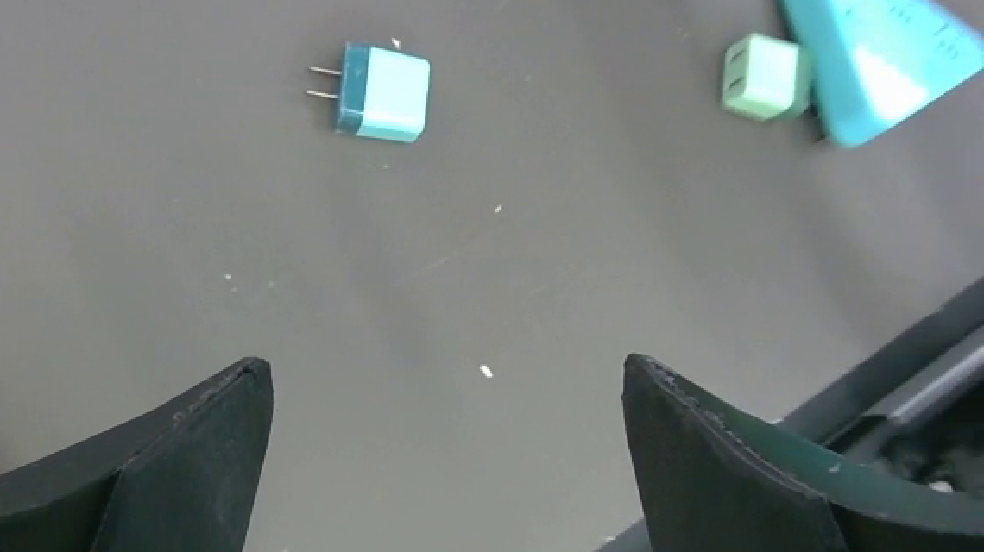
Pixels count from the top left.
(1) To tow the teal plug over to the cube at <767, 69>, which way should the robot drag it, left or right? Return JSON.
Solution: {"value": "right"}
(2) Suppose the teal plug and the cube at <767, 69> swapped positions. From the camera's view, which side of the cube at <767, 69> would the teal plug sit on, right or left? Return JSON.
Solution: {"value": "right"}
